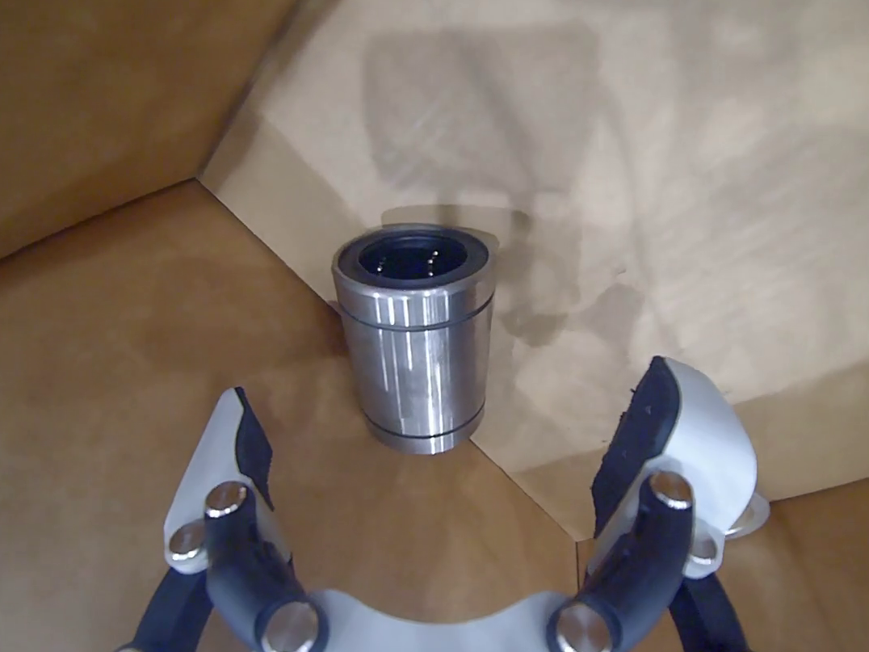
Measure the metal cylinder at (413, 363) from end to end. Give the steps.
Actual size ≈ 8.4 cm
Edge pixels: (413, 224), (413, 452)
Size in the image = 452 - 224 = 228 px
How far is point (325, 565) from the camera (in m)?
0.125
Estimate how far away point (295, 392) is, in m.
0.143
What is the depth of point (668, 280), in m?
0.135
